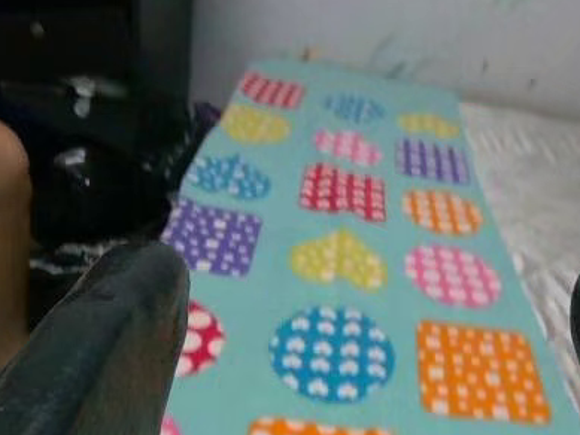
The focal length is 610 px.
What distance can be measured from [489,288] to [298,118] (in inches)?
19.18

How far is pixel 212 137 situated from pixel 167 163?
162 millimetres

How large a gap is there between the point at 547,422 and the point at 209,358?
13.03 inches

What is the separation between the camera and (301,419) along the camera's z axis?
53.1 cm

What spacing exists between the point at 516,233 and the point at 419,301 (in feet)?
0.845

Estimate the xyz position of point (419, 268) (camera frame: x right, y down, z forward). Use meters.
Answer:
(0.164, 0.065, 0.752)

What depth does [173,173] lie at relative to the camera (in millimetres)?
1075

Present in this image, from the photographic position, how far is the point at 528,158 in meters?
1.111

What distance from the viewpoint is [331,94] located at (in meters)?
1.200

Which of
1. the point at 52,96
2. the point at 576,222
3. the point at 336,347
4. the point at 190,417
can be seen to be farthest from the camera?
the point at 52,96

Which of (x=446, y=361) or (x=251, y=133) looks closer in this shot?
(x=446, y=361)

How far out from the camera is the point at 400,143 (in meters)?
1.065

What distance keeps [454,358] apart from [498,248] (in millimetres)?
254

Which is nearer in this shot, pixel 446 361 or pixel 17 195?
pixel 446 361

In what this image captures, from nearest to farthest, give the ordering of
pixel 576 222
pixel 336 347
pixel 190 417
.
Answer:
1. pixel 190 417
2. pixel 336 347
3. pixel 576 222

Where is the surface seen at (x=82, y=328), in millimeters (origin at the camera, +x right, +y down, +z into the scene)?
(-24, 13, 72)

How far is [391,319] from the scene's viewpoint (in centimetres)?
66.2

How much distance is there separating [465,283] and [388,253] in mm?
104

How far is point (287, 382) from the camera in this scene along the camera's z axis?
0.566m

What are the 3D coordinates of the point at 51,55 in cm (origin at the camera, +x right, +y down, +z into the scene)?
(-38.3, -26.0, 103.6)

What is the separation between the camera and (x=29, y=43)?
102.7cm

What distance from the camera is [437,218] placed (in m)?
0.867

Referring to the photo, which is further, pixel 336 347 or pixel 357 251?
pixel 357 251
